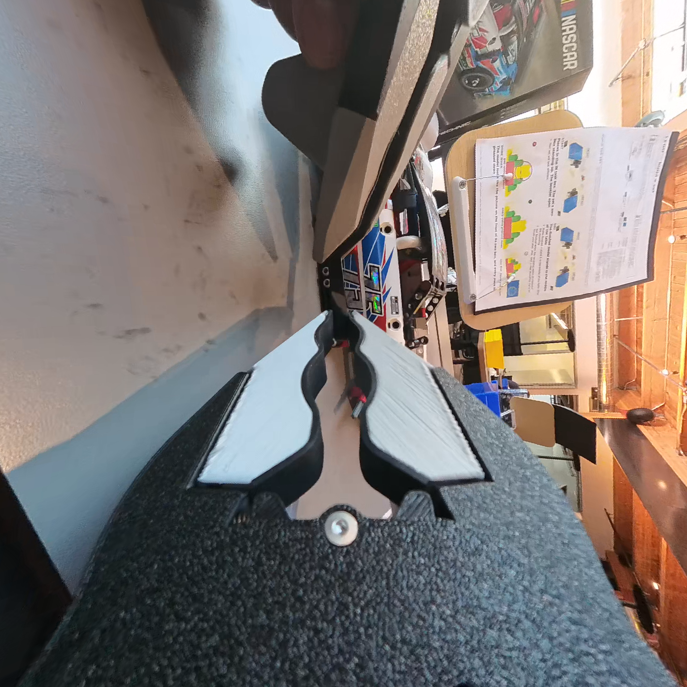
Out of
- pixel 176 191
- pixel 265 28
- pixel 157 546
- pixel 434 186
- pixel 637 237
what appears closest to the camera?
pixel 157 546

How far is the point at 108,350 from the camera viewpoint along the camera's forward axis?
8.8cm

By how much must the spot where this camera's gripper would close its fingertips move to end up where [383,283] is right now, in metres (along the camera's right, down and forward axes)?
(0.027, -0.026, 0.039)

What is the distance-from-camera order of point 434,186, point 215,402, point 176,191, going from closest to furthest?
1. point 215,402
2. point 176,191
3. point 434,186

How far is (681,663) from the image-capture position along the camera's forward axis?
4490 mm

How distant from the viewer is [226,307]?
128 mm

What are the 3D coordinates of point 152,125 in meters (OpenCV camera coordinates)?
(-0.070, -0.080, 0.105)

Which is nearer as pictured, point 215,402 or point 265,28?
point 215,402

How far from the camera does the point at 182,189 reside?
11.3 centimetres

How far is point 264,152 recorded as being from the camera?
0.520 feet

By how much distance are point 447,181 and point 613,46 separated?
7.652 m

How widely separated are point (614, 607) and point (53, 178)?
15.5 centimetres

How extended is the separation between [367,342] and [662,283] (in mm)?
7303

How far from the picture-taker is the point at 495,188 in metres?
0.490

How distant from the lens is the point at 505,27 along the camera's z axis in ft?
1.510

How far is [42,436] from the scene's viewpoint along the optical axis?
0.074 metres

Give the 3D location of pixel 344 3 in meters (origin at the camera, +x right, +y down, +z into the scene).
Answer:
(0.000, -0.111, 0.094)

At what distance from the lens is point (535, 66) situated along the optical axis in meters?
0.453

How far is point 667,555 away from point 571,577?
7.330 meters

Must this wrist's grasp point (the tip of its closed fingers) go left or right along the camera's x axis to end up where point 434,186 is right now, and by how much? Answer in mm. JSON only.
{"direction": "right", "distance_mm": 234}

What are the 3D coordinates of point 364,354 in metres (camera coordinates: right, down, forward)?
(0.008, 0.004, 0.103)

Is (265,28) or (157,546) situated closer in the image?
(157,546)

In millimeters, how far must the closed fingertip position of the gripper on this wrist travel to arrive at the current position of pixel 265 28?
175

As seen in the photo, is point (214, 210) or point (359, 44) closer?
point (359, 44)

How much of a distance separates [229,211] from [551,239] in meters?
0.596

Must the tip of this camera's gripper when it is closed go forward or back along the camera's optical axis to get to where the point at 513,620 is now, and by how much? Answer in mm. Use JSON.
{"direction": "back", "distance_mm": 111}

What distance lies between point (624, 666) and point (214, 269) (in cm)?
14.8
